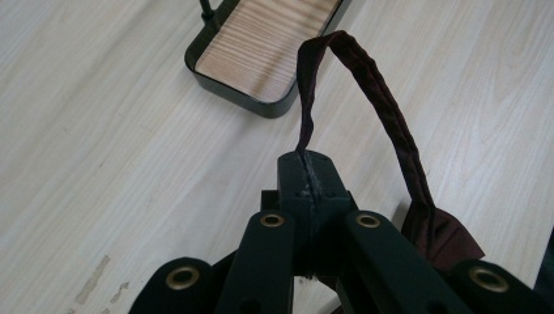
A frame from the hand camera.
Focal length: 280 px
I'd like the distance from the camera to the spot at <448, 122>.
About 24.2 cm

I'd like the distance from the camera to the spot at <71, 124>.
About 26.0 cm

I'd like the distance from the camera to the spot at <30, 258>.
About 22.8 cm

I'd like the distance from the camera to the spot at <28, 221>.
About 23.7 cm

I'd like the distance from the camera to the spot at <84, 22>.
About 29.4 cm

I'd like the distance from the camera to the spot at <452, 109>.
About 24.5 cm

